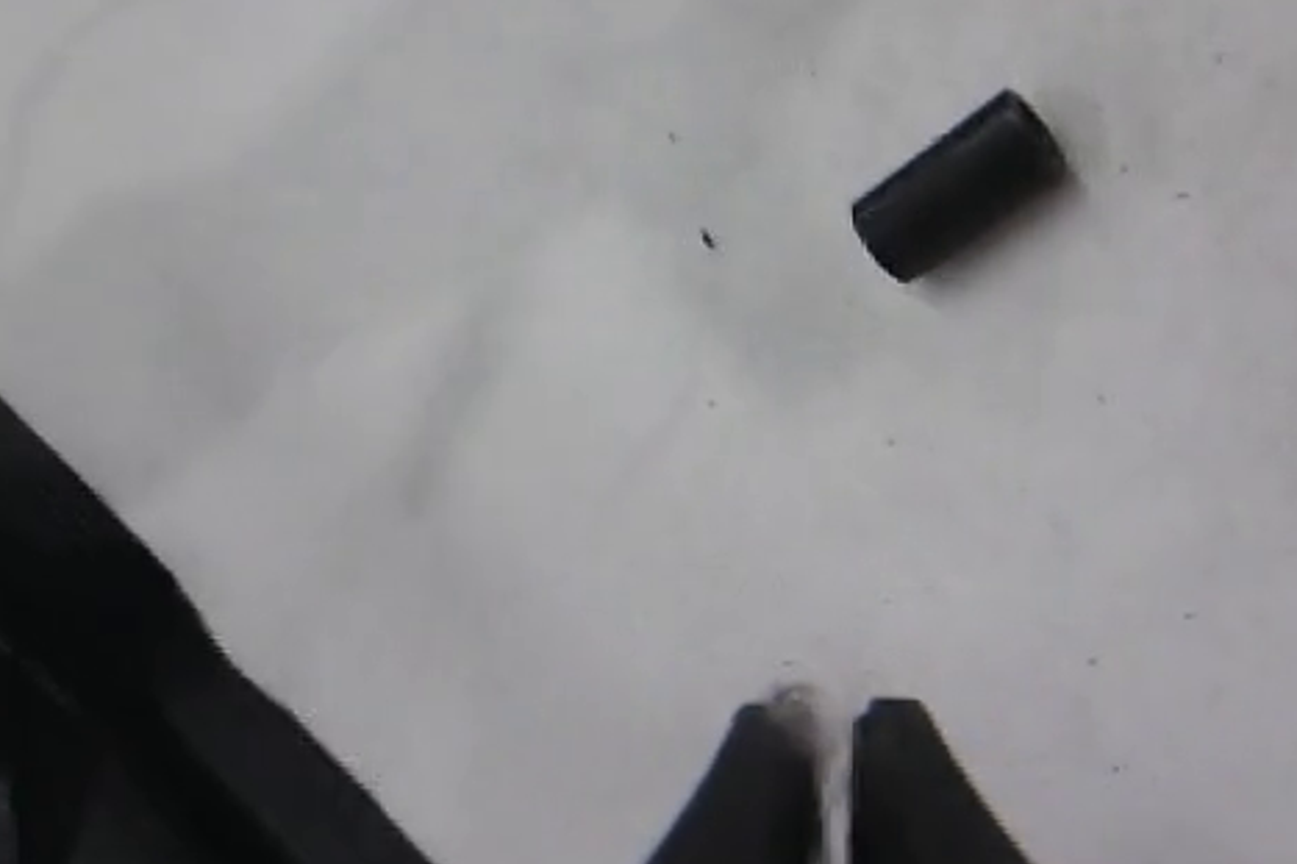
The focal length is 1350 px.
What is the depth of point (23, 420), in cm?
35.2
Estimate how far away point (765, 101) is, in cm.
24.6
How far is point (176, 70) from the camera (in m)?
0.33
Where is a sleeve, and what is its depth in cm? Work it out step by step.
Position in the image: (962, 184)
Opposite edges: (872, 258), (1048, 126)
Size in pixels = sqrt((1048 - 872)^2 + (258 - 126)^2) = 220 px
Actual size: about 3.4 cm
Depth = focal length * actual size / size in pixels = 1350 * 3.4 / 220 = 20.9 cm
